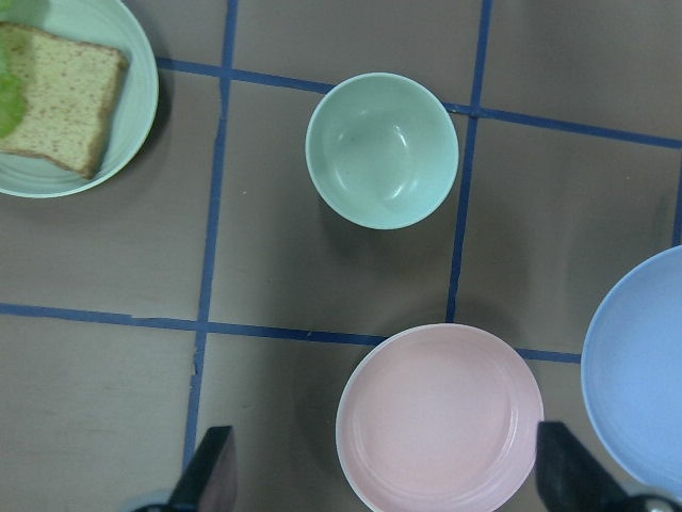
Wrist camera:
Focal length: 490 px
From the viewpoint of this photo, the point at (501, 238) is 0.511 meters away.
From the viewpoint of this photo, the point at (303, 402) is 0.483 meters away.
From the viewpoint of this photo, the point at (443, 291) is 0.503 meters away.
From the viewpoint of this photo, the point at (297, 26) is 0.475 meters away.
